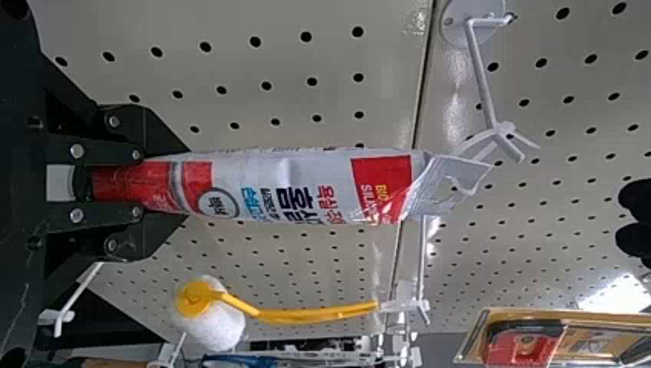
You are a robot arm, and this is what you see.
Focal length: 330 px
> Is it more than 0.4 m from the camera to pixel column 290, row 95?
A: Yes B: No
B: No
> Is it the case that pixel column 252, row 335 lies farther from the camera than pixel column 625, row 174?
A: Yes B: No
A: Yes
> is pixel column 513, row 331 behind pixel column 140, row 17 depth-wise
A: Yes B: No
A: Yes
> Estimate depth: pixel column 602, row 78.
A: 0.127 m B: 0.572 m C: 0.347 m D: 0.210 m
D: 0.210 m
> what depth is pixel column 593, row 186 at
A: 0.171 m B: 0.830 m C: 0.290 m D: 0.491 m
C: 0.290 m
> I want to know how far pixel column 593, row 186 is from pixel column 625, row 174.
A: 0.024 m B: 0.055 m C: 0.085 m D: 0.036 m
A: 0.024 m
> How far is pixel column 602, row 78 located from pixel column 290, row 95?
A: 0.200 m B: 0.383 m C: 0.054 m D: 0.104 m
A: 0.200 m
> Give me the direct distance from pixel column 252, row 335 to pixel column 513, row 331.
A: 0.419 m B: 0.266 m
A: 0.419 m
